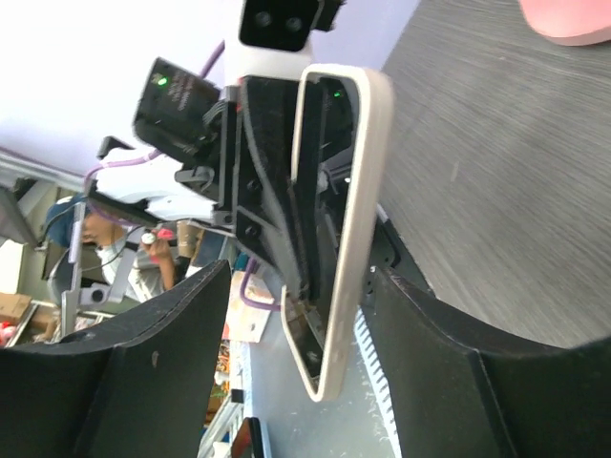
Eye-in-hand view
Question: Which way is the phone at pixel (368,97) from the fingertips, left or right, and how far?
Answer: Right by 22 mm.

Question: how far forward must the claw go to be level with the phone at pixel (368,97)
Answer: 26 mm.

